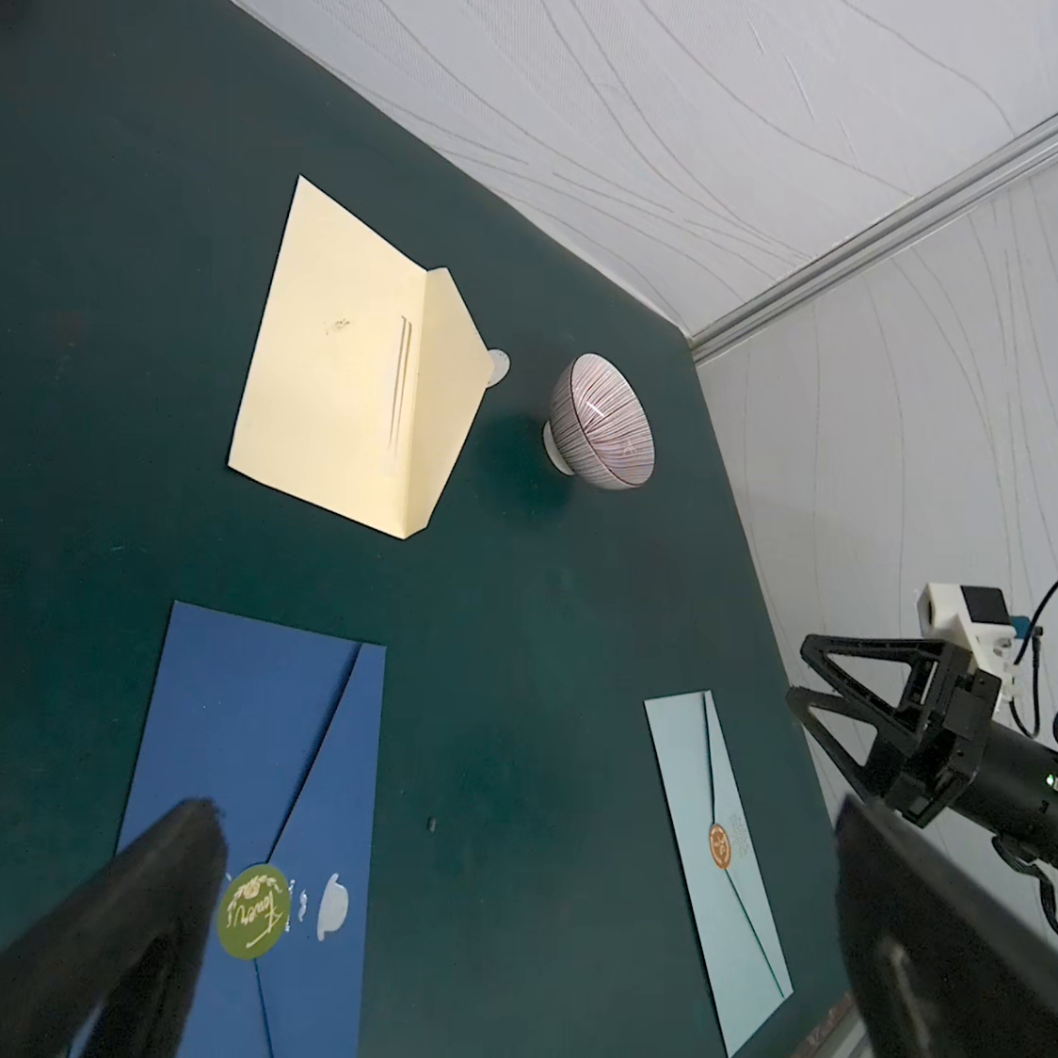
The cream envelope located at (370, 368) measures 134 mm across.
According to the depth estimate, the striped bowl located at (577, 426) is 476 mm from the camera.
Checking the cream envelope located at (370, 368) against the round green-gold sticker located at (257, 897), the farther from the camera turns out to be the cream envelope.
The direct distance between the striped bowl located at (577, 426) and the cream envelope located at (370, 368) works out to 156 mm.
